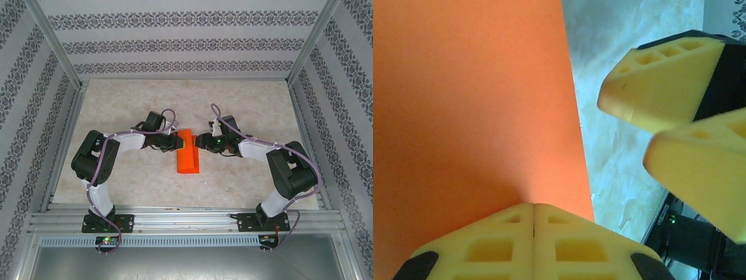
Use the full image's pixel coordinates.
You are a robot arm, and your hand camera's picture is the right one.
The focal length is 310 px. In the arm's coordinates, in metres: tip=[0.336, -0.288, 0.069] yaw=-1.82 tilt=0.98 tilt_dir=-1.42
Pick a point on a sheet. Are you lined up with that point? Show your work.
Sheet: pixel (426, 56)
Going straight down, the gripper lands at: (427, 180)
Error right in the picture ≈ -0.022 m
Error up in the picture ≈ 0.048 m
Picture right, in the arm's axes = (cos(yaw), sin(yaw)) = (cos(-1.82), sin(-1.82)) = (-0.247, -0.969)
Picture up, in the arm's axes = (-sin(yaw), cos(yaw)) = (0.969, -0.247)
Move = error right · picture right + error up · picture up = -0.022 · (-0.247, -0.969) + 0.048 · (0.969, -0.247) = (0.052, 0.009) m
Goal = tip + move = (0.336, -0.288) + (0.052, 0.009) = (0.388, -0.279) m
Distance to move = √(0.052² + 0.009²) = 0.053 m
Lined up (within 0.02 m)? 0.053 ≥ 0.02, so no
